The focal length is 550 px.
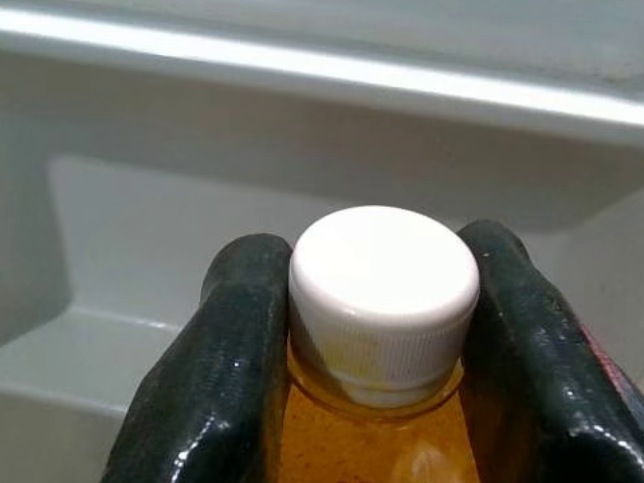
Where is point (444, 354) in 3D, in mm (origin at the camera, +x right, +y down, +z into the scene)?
(17, 16, 76)

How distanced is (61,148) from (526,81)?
211 millimetres

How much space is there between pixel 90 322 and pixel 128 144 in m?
0.12

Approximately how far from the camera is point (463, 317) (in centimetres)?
7.4

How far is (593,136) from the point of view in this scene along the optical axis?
186mm

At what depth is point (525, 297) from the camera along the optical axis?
74mm

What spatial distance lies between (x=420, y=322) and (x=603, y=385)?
0.072 ft

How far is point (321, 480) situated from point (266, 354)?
0.04m

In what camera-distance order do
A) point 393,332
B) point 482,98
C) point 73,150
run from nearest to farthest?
point 393,332
point 482,98
point 73,150

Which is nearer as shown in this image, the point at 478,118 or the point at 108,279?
the point at 478,118

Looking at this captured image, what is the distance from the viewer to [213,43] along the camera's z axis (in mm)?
200

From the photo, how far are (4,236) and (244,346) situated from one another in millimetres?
284

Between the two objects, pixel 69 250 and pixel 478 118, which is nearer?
pixel 478 118

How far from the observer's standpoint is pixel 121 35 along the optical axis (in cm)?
20.4

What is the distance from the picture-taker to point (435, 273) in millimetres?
77

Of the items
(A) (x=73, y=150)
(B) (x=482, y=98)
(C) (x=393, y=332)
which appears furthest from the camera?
(A) (x=73, y=150)

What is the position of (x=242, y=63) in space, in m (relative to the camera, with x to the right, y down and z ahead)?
(-0.029, -0.065, 0.198)

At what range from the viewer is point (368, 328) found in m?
0.07

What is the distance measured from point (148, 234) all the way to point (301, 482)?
21.9 centimetres

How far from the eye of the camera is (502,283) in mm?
78

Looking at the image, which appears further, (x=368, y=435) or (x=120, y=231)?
(x=120, y=231)

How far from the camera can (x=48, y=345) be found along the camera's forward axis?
1.008ft

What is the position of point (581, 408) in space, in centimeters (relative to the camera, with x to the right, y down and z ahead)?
(2.8, 1.8, 5.8)
